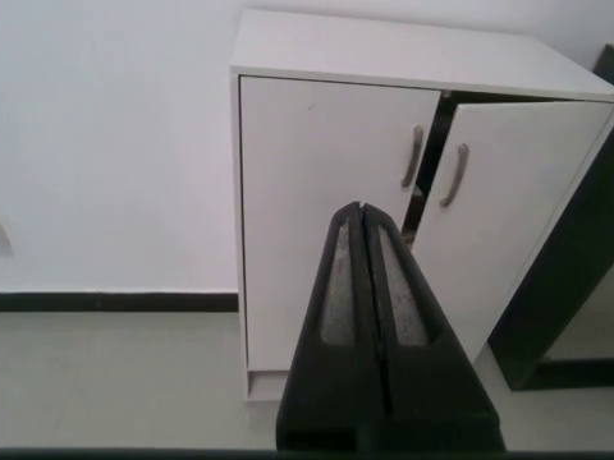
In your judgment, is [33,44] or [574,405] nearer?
[33,44]

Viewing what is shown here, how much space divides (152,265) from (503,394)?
891 millimetres

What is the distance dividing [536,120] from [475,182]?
0.106m

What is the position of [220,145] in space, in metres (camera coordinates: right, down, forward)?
(-0.162, -0.161, 0.809)

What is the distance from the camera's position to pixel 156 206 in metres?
0.892

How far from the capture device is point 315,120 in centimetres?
48.6

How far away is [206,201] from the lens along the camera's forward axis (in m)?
0.889

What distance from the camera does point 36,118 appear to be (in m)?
0.762

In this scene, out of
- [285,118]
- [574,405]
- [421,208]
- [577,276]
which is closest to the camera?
[285,118]

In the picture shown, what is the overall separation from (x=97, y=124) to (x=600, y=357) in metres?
1.157

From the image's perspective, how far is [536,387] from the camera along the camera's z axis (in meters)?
0.983

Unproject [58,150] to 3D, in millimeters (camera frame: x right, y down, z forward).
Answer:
(-458, -148, 802)

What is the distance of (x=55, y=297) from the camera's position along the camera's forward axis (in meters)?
1.030

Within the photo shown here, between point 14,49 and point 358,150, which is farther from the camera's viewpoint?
point 14,49

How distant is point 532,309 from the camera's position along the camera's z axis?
35.77 inches

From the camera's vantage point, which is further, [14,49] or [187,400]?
[187,400]

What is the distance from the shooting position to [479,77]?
0.493 m

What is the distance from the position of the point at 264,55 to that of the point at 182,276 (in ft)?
2.234

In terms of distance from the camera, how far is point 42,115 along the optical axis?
761 mm

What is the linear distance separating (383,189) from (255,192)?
0.169 metres

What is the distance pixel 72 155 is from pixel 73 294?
384 millimetres

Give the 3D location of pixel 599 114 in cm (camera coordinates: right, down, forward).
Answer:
(37.4, -14.8, 52.1)

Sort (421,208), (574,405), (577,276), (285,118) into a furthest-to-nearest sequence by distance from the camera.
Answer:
(574,405) > (577,276) > (421,208) > (285,118)
